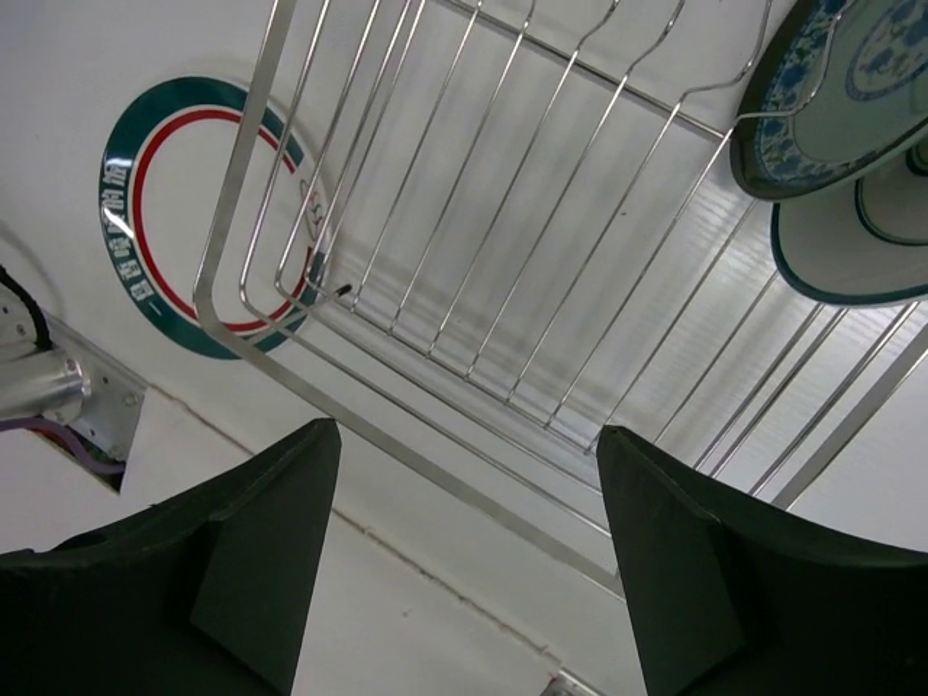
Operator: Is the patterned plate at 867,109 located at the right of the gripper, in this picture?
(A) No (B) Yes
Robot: B
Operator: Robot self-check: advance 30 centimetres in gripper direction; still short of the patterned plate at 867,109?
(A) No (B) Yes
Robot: A
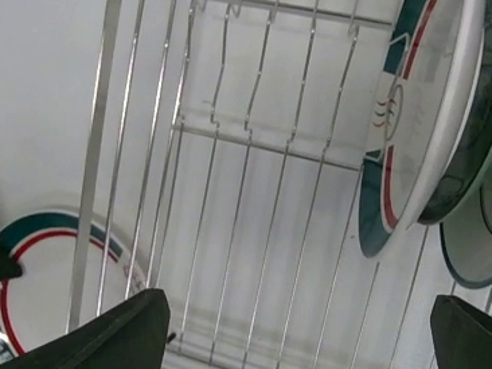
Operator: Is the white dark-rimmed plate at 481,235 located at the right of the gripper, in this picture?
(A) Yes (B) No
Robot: A
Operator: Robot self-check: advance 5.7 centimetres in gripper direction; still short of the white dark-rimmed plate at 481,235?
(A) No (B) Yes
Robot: B
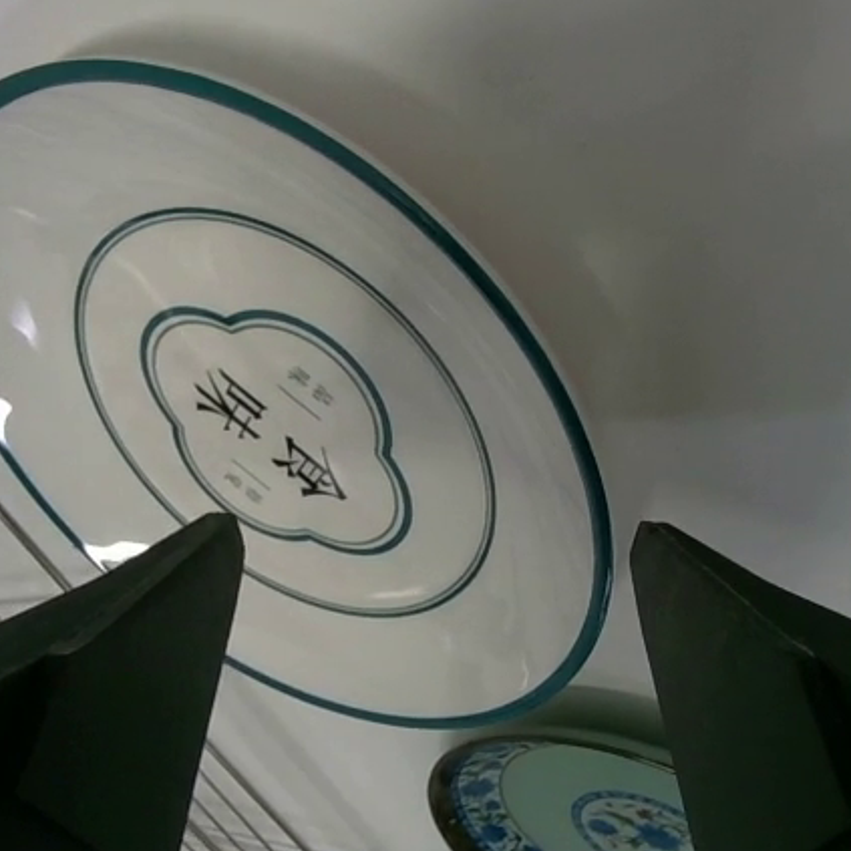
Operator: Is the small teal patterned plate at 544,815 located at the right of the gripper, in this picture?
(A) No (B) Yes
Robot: B
